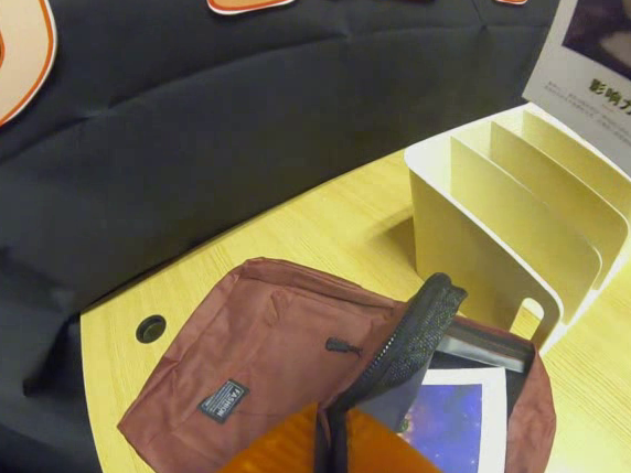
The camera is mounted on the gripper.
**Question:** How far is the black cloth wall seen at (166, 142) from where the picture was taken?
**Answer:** Estimated at 418 mm.

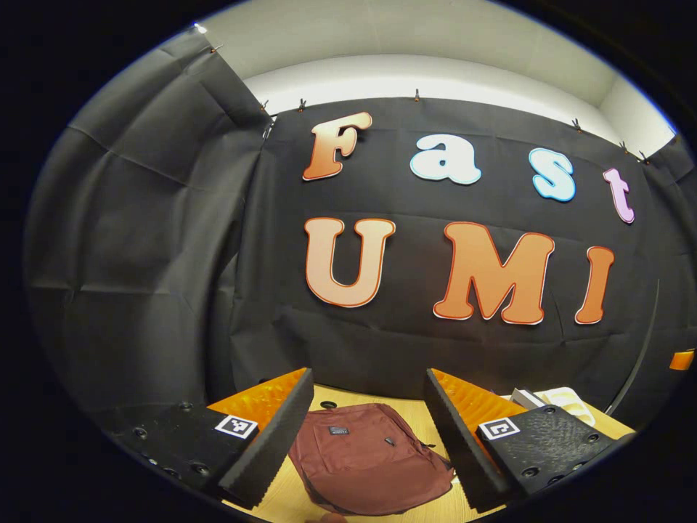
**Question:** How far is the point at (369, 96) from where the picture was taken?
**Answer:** Estimated at 705 mm.

